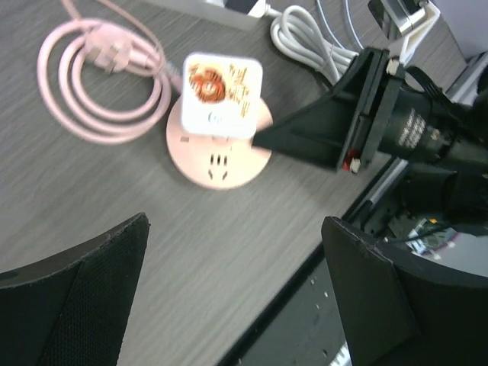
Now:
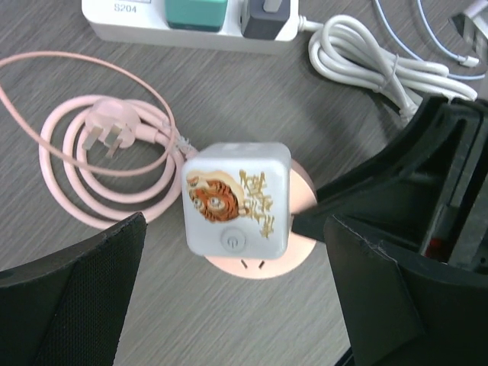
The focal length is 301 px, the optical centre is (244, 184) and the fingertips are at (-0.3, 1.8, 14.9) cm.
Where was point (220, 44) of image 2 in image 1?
[205, 12]
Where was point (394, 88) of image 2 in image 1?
[330, 68]
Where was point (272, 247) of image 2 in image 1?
[247, 125]
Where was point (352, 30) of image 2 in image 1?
[303, 19]
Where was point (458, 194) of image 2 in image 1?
[368, 104]
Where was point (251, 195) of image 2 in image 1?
[236, 84]
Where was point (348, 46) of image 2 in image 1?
[299, 33]
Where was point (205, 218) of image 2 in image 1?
[198, 99]
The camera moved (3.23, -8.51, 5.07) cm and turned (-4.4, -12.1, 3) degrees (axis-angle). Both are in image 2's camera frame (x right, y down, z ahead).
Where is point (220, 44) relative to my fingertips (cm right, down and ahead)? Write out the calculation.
Match in image 1: (205, 12)
Lens distortion: small
Without the rotation = (205, 12) rotated by (4.4, 12.1, -3) degrees = (259, -18)
Shift in y = -18 - 44 = -62 px
Pixels from centre = -18 - 184 = -202 px
Depth = (focal length × move down - pixels from centre × move ahead) / shift = (301 × (-8.51) - (-202) × 5.07) / (-62) = (-2561.51 - (-1024.14)) / (-62) = -1537.37 / (-62) = 24.8 cm
Right of the camera ≈ -2.0 cm
Down from the camera ≈ -11.7 cm
From the fingertips = (right, down, depth) - fingertips = (-2.0, -11.7, 24.8) - (-0.3, 1.8, 14.9) = (-1.7, -13.5, 9.9) cm
Is that point where the fingertips would close? no
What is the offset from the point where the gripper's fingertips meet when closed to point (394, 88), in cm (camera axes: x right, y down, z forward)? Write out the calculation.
Match in image 1: (330, 68)
Lens distortion: small
Without the rotation = (330, 68) rotated by (4.4, 12.1, -3) degrees = (401, 22)
Shift in y = 22 - 88 = -66 px
Pixels from centre = 22 - 184 = -162 px
Depth = (focal length × move down - pixels from centre × move ahead) / shift = (301 × (-8.51) - (-162) × 5.07) / (-66) = (-2561.51 - (-821.34)) / (-66) = -1740.17 / (-66) = 26.4 cm
Right of the camera ≈ 13.3 cm
Down from the camera ≈ -8.5 cm
From the fingertips = (right, down, depth) - fingertips = (13.3, -8.5, 26.4) - (-0.3, 1.8, 14.9) = (13.6, -10.3, 11.5) cm
Is that point where the fingertips would close? no
